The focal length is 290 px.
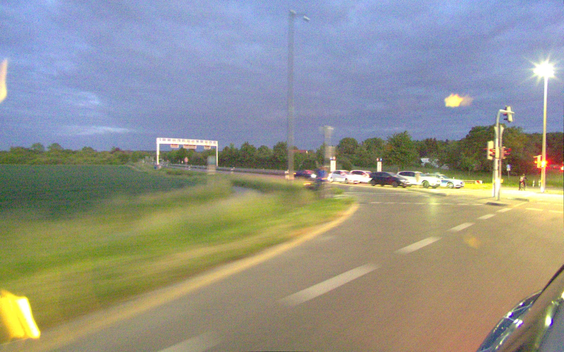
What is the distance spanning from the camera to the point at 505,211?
11374mm

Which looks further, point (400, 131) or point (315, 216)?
point (400, 131)

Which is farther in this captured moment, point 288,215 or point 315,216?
point 288,215

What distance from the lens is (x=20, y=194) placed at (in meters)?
20.1

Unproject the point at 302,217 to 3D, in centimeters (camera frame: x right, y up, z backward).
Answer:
(64, -114, -765)

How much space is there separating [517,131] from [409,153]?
1875 cm

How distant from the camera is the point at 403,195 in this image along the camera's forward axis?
59.4ft

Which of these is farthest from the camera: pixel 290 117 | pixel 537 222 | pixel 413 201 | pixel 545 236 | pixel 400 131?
pixel 400 131

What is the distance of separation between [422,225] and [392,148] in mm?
57356

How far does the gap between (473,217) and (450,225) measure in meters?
2.16

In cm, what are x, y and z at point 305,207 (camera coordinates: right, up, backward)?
(96, -120, -1035)

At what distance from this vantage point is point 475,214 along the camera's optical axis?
1021cm

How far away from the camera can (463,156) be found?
5705 centimetres

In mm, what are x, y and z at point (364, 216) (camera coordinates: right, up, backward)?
(2868, -1391, -9673)

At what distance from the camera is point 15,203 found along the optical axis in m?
15.0

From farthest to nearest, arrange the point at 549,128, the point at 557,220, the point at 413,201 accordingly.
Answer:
the point at 549,128
the point at 413,201
the point at 557,220

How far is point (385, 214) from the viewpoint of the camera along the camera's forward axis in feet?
32.4

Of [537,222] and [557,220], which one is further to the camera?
[557,220]

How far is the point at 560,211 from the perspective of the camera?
11.7m

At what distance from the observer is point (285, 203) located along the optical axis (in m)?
11.4

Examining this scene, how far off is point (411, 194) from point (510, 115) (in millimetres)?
12481

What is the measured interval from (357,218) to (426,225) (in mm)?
1958

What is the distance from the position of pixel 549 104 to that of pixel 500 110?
14306 mm
